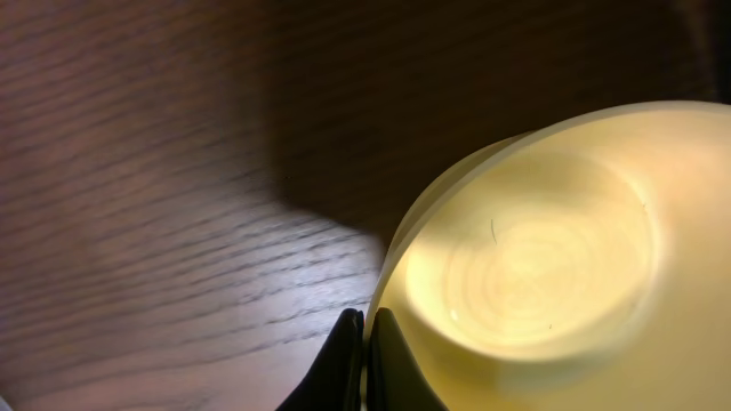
I need to know if pixel column 242, row 104 is closer than 6.3 centimeters to the camera.
A: Yes
B: No
B: No
Pixel column 555, row 79 — depth?
A: 11 centimeters
B: 7 centimeters
C: 16 centimeters
A: 11 centimeters
How far away from the viewer does pixel column 302, row 176 sit?
A: 11 centimeters
B: 24 centimeters
A: 11 centimeters
camera to pixel column 567, row 364 distance pls
A: 12 centimeters
B: 21 centimeters
C: 35 centimeters
A: 12 centimeters
What is the true 3D distance from pixel column 567, row 364 to pixel column 302, row 176?
A: 6 centimeters
B: 11 centimeters
B: 11 centimeters
What depth does the camera see pixel column 387, row 64 at?
A: 11 centimeters
B: 22 centimeters
A: 11 centimeters
depth from camera for pixel column 327, row 39
A: 24 centimeters
B: 16 centimeters
C: 10 centimeters
C: 10 centimeters
Tell me how far into the scene pixel column 503, row 299 sits, measured from the camera.
A: 3 centimeters
B: 1 centimeter
C: 6 centimeters
D: 12 centimeters
D: 12 centimeters
